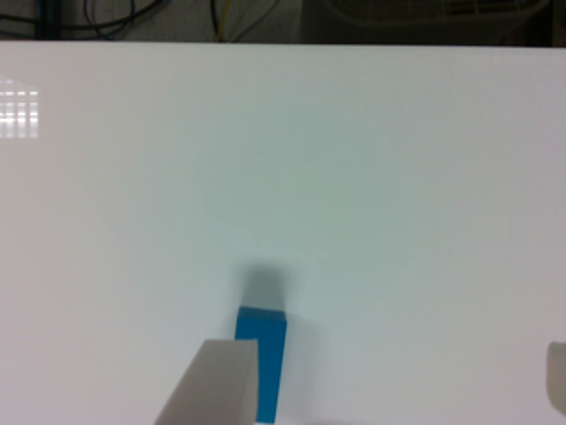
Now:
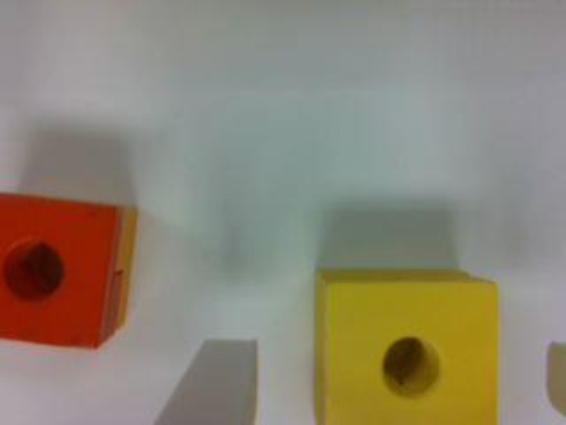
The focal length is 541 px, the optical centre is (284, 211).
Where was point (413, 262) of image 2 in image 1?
out of view
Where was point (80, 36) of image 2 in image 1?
[337, 381]
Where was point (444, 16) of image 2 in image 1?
[534, 367]
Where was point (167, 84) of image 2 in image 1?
[382, 405]
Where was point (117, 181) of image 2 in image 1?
out of view
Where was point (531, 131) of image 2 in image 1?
out of view
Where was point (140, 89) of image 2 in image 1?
[368, 408]
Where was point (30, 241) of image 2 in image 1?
out of view
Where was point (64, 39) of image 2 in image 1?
[329, 383]
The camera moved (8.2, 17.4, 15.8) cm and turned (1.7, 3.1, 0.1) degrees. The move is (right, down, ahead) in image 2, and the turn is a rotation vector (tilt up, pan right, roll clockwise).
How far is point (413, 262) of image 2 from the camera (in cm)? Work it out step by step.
Same point in image 1: out of view, so can't triangulate
Depth by eye ≈ 18.7 cm
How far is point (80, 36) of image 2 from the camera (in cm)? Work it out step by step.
Same point in image 1: (337, 381)
Lens distortion: small
With the camera's turn undone = (337, 381) rotated by (-1.7, -3.1, -0.1) degrees = (308, 398)
Disparity in y = 398 − 36 = 362 px
Pixels from centre = 398 − 211 = 187 px
Depth = (focal length × move down − pixels from centre × move ahead) / disparity = (541 × 17.4 − 187 × 15.8) / 362 = (9413.4 − 2954.6) / 362 = 6458.8 / 362 = 17.8 cm
